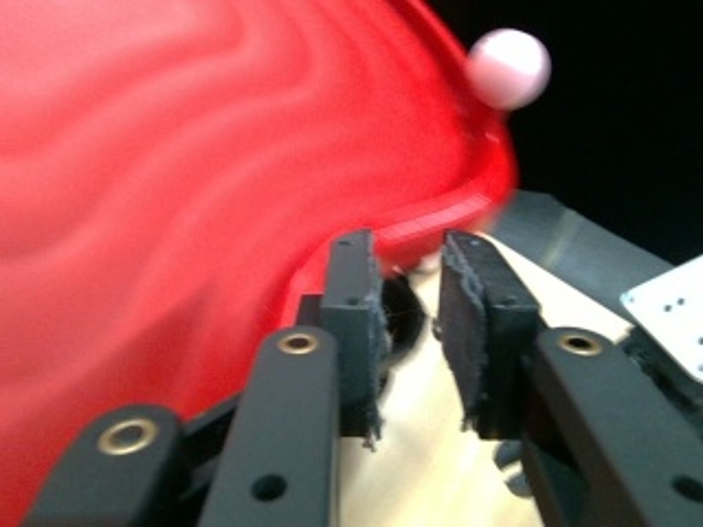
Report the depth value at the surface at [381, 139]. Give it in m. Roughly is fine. 0.21
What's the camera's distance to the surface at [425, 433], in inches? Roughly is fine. 18
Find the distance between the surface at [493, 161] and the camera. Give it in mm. 207
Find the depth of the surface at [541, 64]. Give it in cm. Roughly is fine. 20
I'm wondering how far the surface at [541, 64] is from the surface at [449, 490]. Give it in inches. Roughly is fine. 15
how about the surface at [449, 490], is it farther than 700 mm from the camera no
